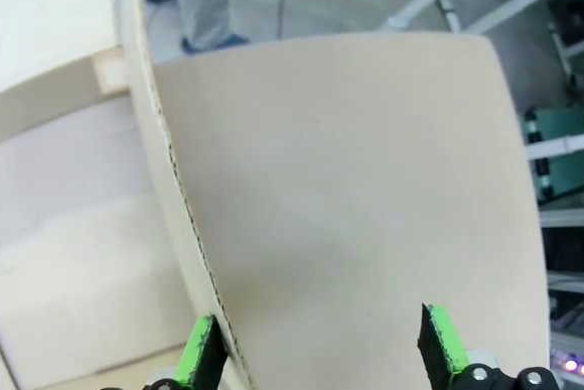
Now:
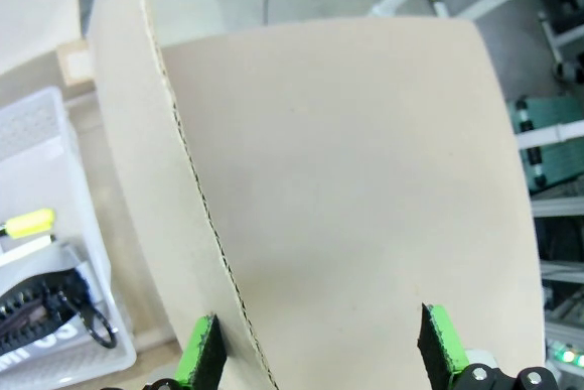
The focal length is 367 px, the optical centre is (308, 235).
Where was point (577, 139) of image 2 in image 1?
out of view
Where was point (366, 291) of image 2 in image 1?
[381, 293]
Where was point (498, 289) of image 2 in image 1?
[506, 294]
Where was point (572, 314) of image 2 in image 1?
[576, 324]
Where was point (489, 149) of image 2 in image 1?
[500, 161]
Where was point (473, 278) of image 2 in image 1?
[482, 283]
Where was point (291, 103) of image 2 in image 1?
[316, 113]
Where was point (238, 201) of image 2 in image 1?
[264, 204]
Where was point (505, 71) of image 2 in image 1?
[515, 82]
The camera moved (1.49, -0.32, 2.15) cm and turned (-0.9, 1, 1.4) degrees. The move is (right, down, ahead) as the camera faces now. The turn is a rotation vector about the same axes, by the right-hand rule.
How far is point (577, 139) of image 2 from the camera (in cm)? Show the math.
Same point in image 1: out of view, so can't triangulate
Depth ≈ 150.3 cm
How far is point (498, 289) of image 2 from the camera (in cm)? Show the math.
Same point in image 1: (506, 294)
Lens distortion: too large to triangulate
Depth ≈ 43.2 cm
